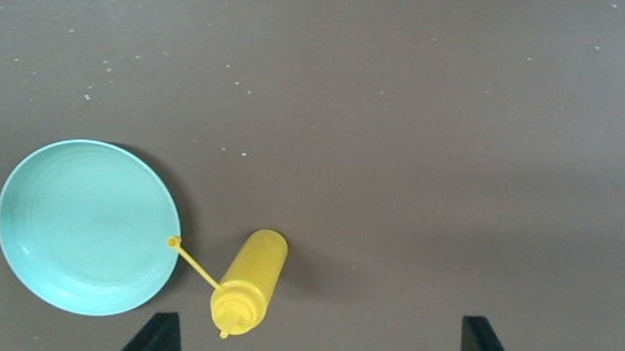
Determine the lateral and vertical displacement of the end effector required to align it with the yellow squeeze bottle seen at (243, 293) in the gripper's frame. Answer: Move 84 millimetres left and 88 millimetres down.
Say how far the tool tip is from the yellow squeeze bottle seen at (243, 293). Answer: That's about 266 millimetres.
